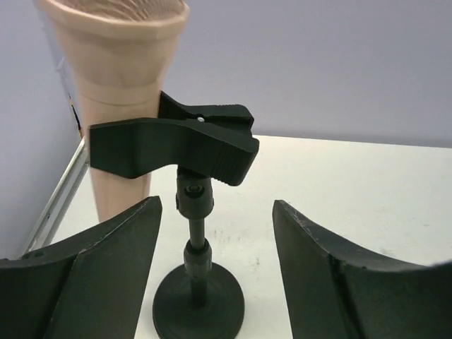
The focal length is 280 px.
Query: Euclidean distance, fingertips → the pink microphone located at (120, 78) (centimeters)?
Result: Something like 7.7 cm.
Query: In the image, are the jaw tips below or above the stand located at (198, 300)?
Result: In the image, the jaw tips are above the stand located at (198, 300).
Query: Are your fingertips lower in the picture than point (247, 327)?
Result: No.
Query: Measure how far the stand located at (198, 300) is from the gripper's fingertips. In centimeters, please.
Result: I estimate 20.4 cm.
